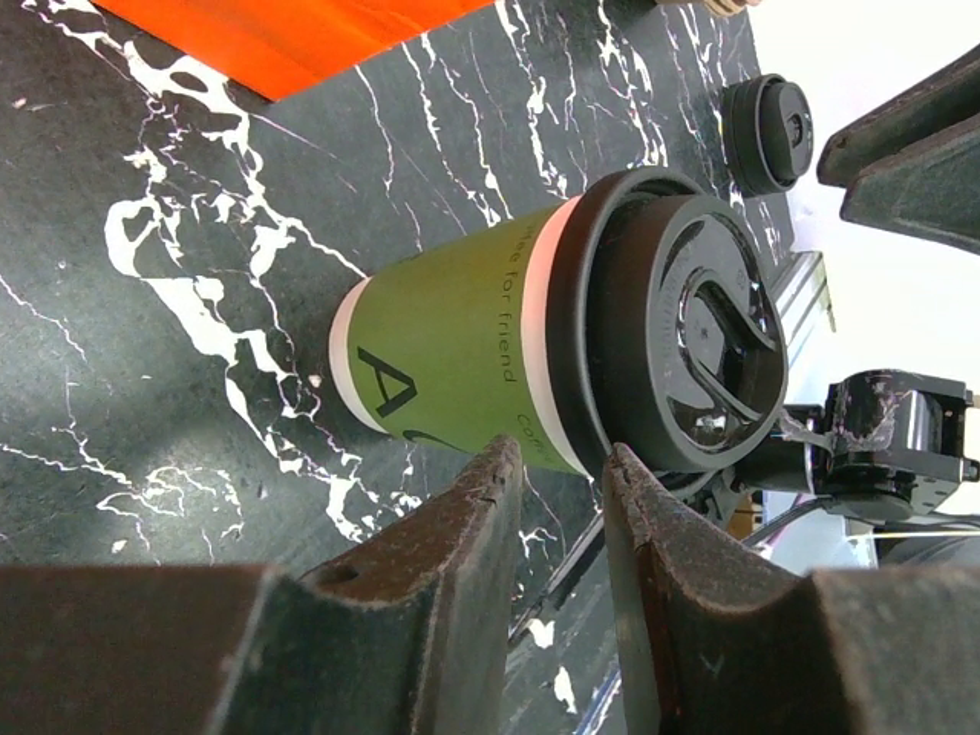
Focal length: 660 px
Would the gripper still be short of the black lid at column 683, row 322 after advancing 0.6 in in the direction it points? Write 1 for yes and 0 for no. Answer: 1
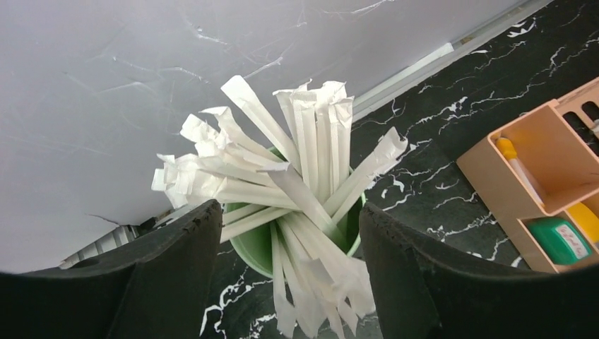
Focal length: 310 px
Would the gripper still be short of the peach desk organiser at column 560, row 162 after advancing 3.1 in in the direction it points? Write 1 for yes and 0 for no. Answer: 1
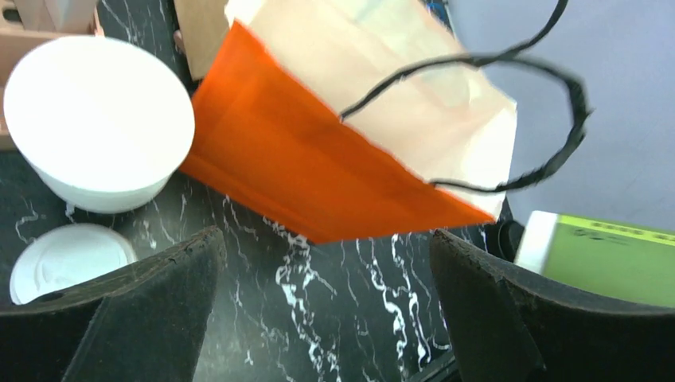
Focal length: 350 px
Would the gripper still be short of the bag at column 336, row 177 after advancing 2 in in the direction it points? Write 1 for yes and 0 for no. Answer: 1
